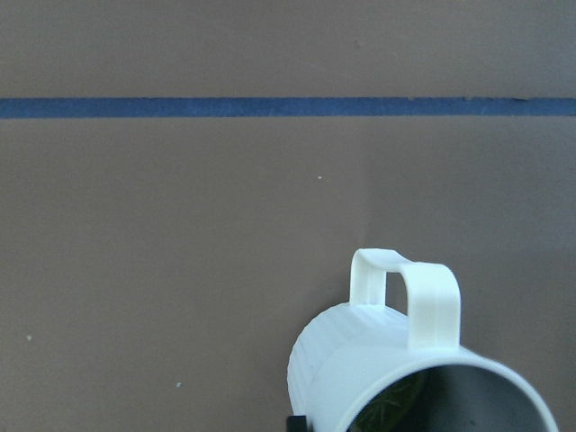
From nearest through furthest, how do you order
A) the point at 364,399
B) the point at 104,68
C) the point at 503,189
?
the point at 364,399 < the point at 104,68 < the point at 503,189

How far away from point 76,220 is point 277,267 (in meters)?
0.104

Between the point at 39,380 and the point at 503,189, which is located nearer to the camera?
the point at 39,380

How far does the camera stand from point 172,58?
21.1 cm

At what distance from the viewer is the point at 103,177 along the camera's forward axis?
210 millimetres

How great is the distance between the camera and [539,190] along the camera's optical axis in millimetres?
234

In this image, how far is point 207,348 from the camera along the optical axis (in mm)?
219

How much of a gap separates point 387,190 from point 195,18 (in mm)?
133

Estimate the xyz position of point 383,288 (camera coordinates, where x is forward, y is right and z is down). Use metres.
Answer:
(0.219, 0.050, 0.037)

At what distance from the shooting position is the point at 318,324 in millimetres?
214

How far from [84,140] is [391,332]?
17.2 centimetres

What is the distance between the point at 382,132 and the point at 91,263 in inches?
6.48

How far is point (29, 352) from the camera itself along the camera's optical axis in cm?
20.9

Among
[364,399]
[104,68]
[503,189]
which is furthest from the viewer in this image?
[503,189]

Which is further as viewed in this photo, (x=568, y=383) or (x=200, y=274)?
(x=568, y=383)

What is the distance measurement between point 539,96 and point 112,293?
252 mm

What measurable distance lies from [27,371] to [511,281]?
261 millimetres

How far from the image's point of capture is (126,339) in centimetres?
21.4

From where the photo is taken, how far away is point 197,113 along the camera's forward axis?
8.41 inches

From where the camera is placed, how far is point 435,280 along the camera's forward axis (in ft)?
0.504

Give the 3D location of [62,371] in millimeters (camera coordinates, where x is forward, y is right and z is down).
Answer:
(211, -114, 77)

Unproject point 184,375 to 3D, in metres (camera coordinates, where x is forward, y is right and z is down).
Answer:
(0.218, -0.054, 0.082)

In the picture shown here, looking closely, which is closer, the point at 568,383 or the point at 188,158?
the point at 188,158
